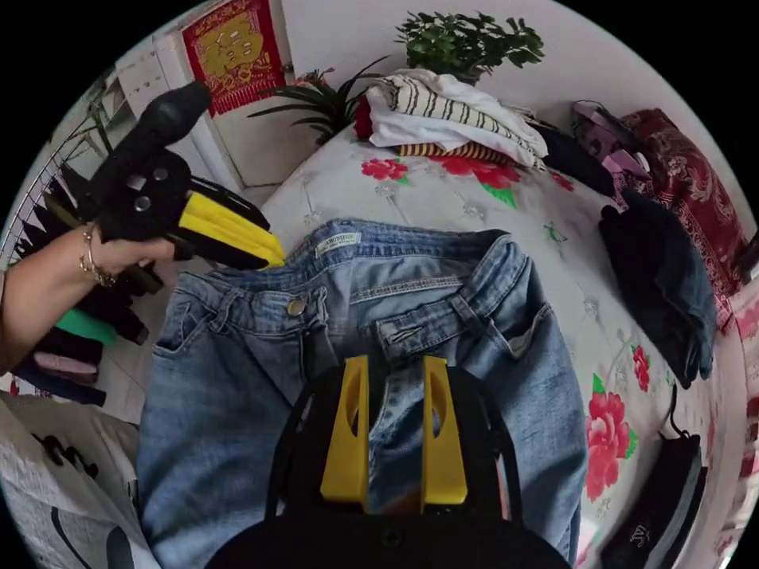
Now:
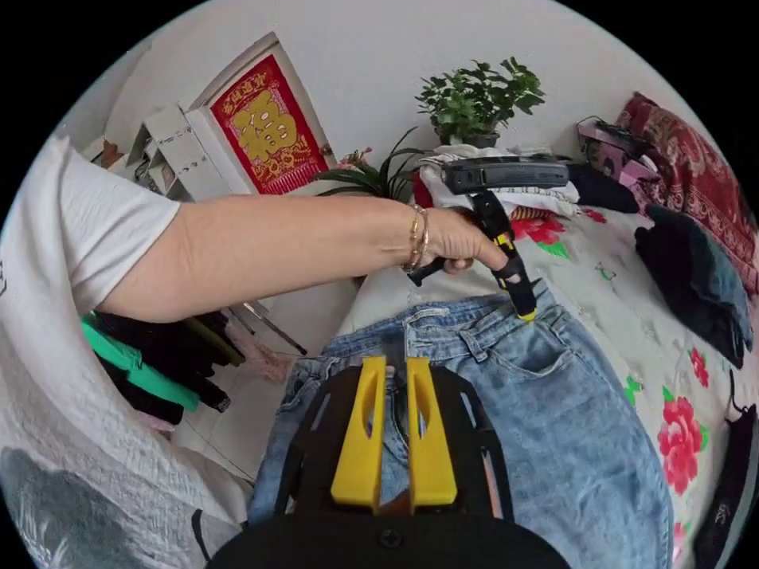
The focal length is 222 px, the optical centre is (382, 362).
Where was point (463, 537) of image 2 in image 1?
on the gripper
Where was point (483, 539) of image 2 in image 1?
on the gripper
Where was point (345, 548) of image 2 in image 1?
on the gripper
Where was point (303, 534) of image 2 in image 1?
on the gripper
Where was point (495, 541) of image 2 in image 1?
on the gripper
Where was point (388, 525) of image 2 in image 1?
on the gripper
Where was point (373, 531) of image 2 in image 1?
on the gripper
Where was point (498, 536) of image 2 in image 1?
on the gripper
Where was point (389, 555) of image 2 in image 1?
on the gripper
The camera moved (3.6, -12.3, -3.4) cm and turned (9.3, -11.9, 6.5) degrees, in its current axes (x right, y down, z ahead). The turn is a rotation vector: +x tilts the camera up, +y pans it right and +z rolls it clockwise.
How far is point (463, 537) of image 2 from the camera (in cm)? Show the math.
Same point in image 1: it moves with the camera, so can't triangulate
Depth ≈ 4.3 cm
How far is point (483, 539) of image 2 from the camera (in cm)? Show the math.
Same point in image 1: it moves with the camera, so can't triangulate
Depth ≈ 4.1 cm
